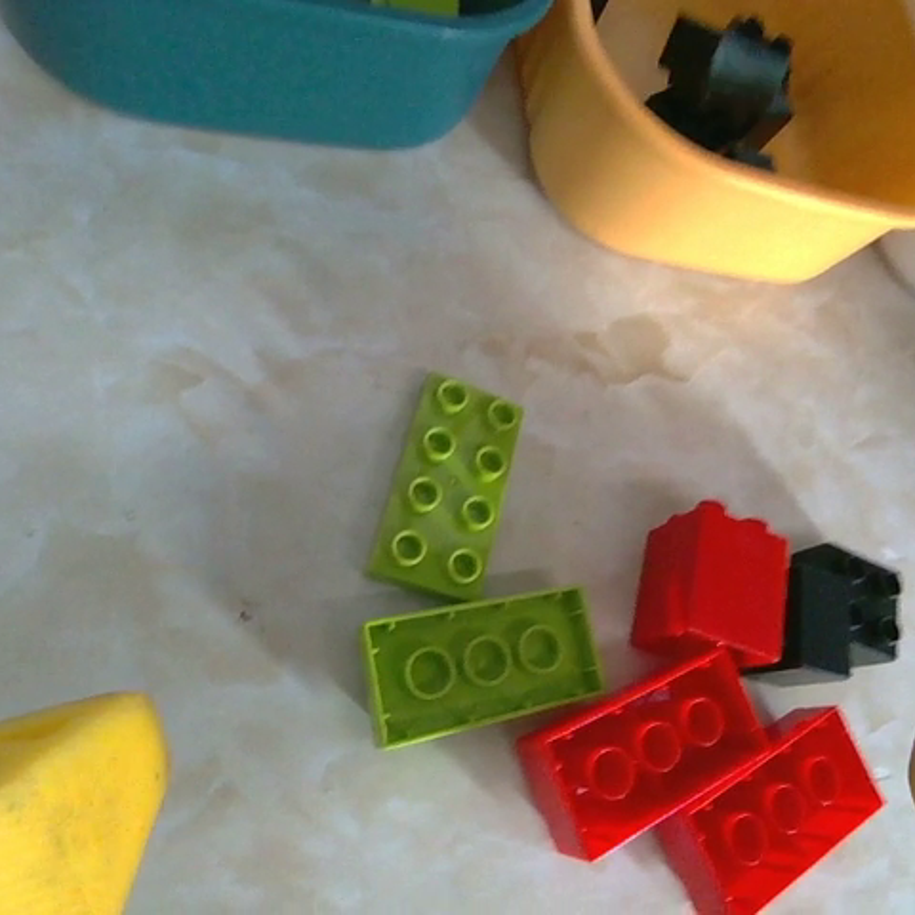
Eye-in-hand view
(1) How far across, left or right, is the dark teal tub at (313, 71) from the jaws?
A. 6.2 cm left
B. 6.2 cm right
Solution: A. 6.2 cm left
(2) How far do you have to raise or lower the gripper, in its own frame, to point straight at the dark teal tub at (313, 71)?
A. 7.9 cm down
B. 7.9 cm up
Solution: B. 7.9 cm up
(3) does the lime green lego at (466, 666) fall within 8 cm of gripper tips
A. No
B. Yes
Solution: A. No
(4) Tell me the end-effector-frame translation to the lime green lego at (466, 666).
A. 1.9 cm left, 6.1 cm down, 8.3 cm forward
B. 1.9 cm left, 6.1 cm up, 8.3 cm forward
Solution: A. 1.9 cm left, 6.1 cm down, 8.3 cm forward
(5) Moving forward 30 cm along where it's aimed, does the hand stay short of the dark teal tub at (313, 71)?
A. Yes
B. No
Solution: B. No
